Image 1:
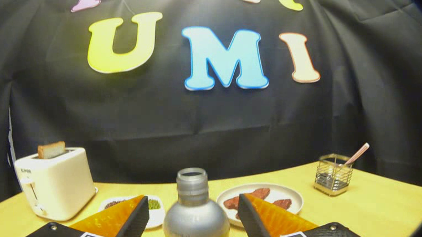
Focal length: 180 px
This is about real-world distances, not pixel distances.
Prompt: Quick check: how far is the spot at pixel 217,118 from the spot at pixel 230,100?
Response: 8.3 cm.

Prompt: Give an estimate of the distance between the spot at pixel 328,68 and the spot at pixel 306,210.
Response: 78.6 cm.

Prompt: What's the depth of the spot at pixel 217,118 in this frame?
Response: 60.2 cm.

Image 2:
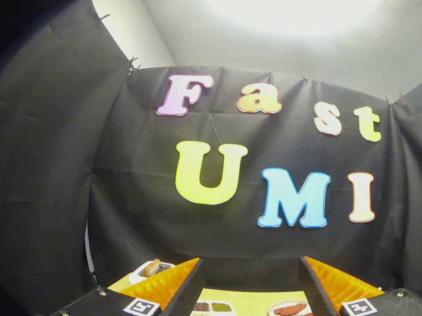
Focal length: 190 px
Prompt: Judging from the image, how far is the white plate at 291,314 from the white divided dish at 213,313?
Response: 24.7 cm.

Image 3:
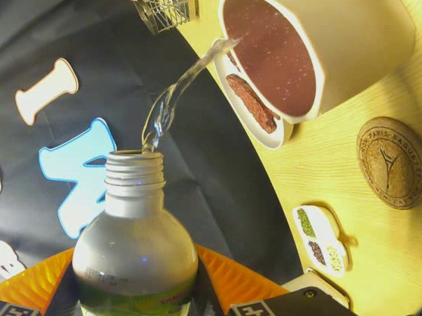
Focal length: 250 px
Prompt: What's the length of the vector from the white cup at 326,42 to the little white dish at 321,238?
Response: 32.0 cm.

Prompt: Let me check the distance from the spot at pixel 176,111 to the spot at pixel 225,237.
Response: 38.6 cm.

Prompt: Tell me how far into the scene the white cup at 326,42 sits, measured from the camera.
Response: 6.9 cm.

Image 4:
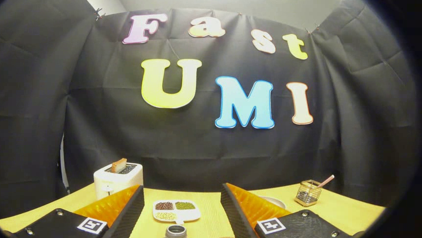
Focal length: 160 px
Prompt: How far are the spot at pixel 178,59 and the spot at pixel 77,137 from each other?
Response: 70.9 cm.

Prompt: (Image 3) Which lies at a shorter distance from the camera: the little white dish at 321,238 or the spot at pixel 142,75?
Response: The little white dish at 321,238.

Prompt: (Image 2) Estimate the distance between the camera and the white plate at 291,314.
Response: 36.9 cm.

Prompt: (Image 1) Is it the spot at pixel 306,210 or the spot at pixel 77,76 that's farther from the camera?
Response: The spot at pixel 77,76.

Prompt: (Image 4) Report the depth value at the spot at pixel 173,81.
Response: 73.9 cm.

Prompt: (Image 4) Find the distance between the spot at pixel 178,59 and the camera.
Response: 77.1 cm.

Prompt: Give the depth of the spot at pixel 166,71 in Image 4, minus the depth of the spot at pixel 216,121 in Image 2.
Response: -16.2 cm.

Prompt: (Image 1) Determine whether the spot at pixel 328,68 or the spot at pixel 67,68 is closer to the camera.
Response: The spot at pixel 67,68.

